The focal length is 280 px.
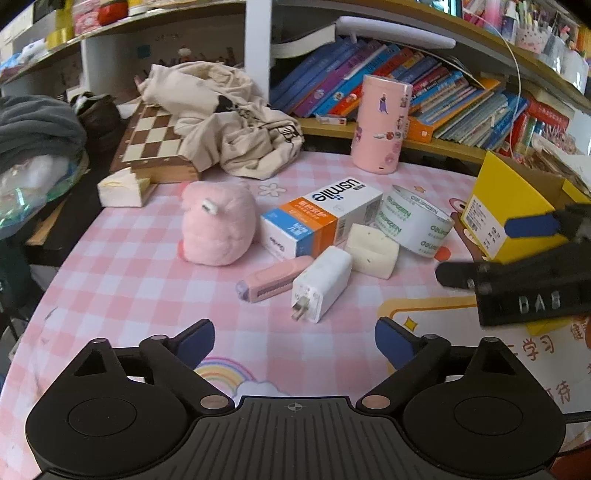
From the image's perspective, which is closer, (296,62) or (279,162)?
(279,162)

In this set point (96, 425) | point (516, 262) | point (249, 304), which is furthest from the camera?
point (249, 304)

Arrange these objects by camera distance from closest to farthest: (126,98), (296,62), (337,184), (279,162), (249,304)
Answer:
(249,304) → (337,184) → (279,162) → (296,62) → (126,98)

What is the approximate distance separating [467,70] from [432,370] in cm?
68.6

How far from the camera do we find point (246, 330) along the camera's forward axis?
0.719 feet

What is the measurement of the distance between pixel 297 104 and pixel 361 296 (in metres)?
0.438

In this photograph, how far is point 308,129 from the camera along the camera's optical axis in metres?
0.485

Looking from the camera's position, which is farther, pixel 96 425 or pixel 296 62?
pixel 296 62

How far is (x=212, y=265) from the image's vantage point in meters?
0.268

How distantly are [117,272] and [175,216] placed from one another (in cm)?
10.8

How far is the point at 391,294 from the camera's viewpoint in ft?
0.841

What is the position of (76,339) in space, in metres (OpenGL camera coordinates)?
(-0.206, -0.079, -0.189)

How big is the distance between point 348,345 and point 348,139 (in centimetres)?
45.0

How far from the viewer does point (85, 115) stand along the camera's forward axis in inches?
12.23

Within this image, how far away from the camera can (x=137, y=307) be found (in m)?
0.225

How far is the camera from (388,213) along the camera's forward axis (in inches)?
10.74

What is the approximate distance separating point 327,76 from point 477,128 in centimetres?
38.4

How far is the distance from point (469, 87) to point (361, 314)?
1.969 ft

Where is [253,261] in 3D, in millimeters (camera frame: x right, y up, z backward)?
(-44, -7, -276)

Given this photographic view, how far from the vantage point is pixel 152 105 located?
0.383 meters

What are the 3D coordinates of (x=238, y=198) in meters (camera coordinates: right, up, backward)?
(-0.051, 0.050, -0.236)

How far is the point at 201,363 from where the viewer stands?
0.193 m

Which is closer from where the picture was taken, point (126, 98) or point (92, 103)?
point (92, 103)
